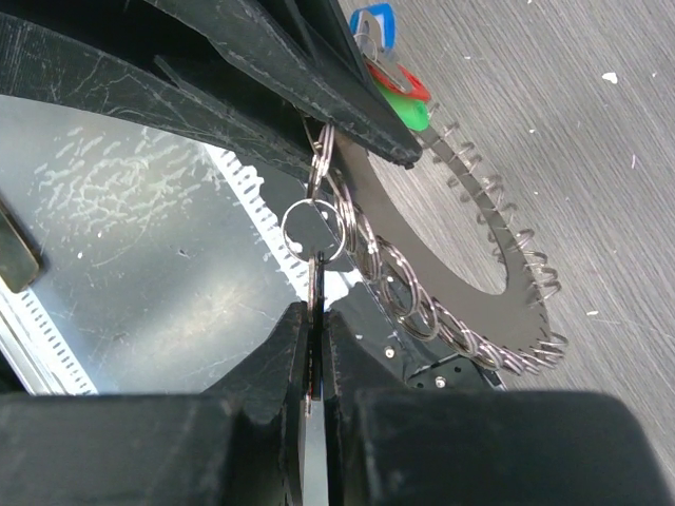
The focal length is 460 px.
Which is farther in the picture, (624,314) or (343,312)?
(343,312)

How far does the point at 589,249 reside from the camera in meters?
0.372

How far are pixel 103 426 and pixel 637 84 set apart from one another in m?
0.409

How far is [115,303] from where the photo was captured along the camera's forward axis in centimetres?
54.1

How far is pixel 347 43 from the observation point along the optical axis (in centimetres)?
12.9

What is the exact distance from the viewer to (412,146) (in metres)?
0.132

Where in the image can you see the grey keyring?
(474, 237)

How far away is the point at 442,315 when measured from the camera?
0.153 meters

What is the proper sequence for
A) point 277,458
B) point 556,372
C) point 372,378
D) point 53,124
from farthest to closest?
point 53,124 → point 556,372 → point 372,378 → point 277,458

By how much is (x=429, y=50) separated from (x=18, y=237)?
52.8 cm

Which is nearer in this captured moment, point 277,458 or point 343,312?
point 277,458

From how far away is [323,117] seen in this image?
12.1 cm

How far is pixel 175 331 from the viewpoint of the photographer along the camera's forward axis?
522mm

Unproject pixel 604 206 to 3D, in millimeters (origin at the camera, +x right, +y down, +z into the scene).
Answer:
(210, -37, 362)

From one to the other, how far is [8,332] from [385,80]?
2.260 ft

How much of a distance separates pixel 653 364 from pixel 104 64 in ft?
1.431

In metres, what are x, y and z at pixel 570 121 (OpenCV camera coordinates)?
(0.180, -0.101, 0.357)

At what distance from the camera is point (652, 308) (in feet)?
1.206
